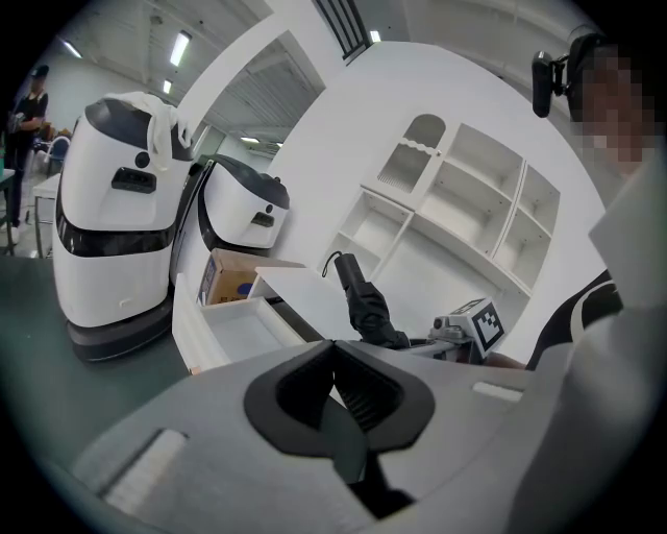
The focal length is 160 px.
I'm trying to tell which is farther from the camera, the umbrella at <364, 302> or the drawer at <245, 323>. the drawer
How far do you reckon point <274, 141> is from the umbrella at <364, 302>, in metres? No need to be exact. 5.63 m
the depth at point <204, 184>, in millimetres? 665 mm
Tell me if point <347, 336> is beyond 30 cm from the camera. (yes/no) yes
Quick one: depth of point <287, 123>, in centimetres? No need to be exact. 279 cm
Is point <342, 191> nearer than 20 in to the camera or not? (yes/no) no
